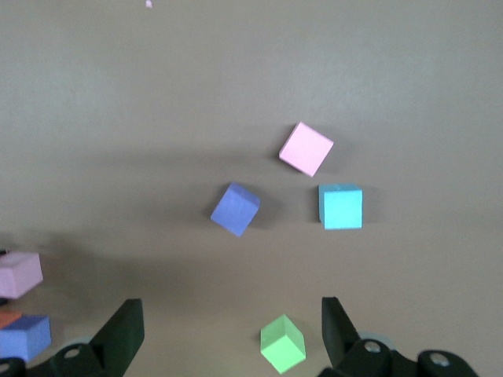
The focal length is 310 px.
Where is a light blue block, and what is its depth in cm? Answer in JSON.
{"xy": [236, 210], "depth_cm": 48.9}
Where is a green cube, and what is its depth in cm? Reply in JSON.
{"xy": [281, 341], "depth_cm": 53.9}
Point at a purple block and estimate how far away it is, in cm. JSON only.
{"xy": [20, 267], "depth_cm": 55.8}
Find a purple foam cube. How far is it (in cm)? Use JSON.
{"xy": [25, 338], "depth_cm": 57.9}
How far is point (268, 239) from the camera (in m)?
0.558
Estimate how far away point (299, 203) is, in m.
0.539
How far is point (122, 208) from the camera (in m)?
0.565
